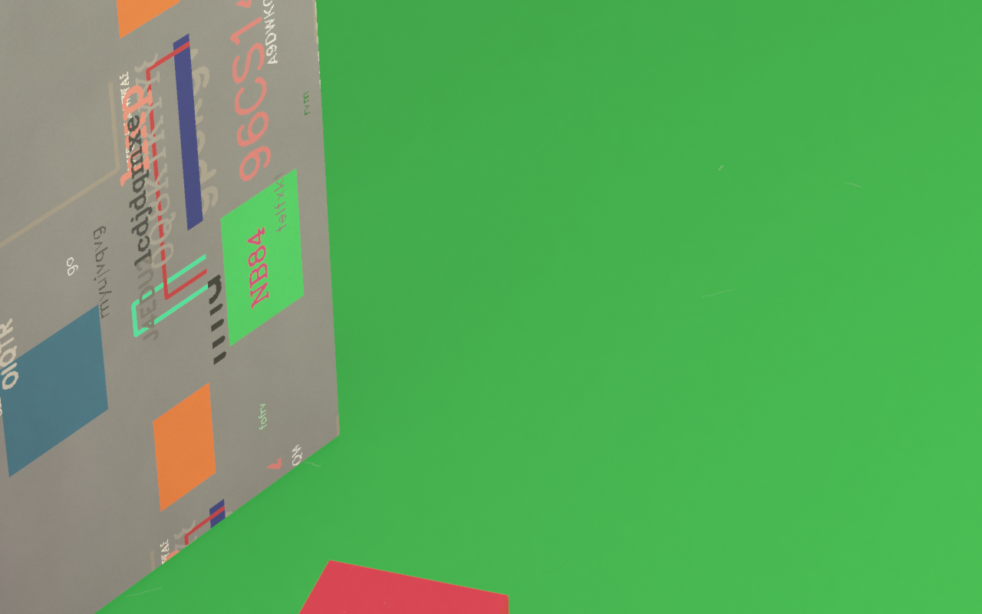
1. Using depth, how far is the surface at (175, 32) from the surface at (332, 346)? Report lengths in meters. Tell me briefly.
About 0.15 m, straight-line.
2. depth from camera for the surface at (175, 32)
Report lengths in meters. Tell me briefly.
1.19 m from the camera.
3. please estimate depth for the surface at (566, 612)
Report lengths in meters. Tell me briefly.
Approximately 1.26 m.
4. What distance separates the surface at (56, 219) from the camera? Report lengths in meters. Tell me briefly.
Somewhere near 1.18 m.
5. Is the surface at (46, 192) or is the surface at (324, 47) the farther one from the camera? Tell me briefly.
The surface at (324, 47), I'd say.
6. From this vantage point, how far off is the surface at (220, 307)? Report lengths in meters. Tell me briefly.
I'd estimate 1.25 m.
